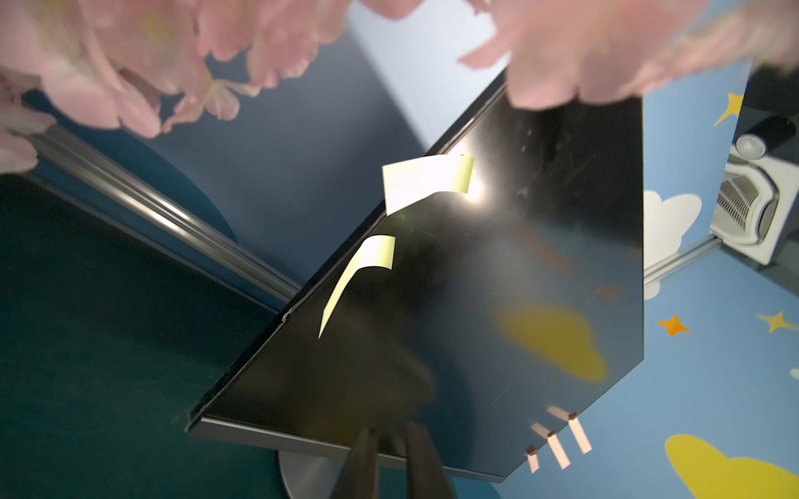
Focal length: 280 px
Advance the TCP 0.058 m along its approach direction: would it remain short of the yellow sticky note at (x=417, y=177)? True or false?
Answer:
true
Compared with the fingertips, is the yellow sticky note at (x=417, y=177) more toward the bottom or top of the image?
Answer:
top
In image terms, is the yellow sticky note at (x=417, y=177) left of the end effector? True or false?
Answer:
false
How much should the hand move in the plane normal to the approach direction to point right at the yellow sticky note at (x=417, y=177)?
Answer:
0.012 m right, 0.063 m up
